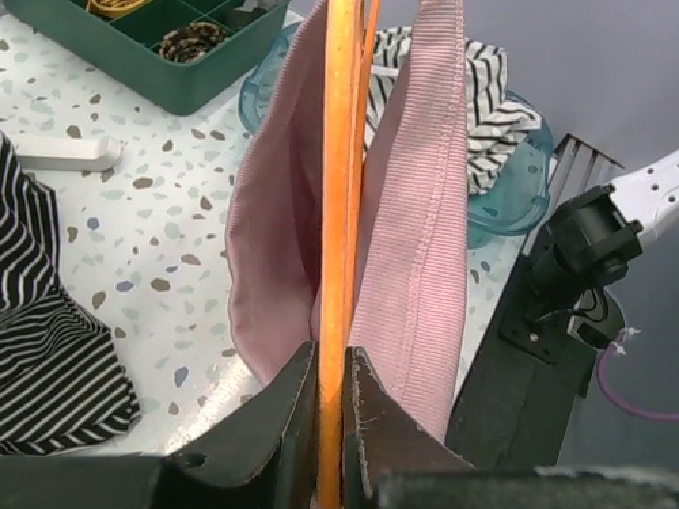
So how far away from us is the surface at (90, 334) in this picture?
0.449 metres
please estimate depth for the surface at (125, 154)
0.604 metres
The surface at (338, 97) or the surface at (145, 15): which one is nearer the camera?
the surface at (338, 97)
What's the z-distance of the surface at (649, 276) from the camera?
0.671 metres
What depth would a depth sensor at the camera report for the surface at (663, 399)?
0.569 metres
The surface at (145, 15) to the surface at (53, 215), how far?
0.288 metres
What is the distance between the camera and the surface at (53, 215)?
0.519 metres
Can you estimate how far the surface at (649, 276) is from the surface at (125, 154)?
0.665 metres
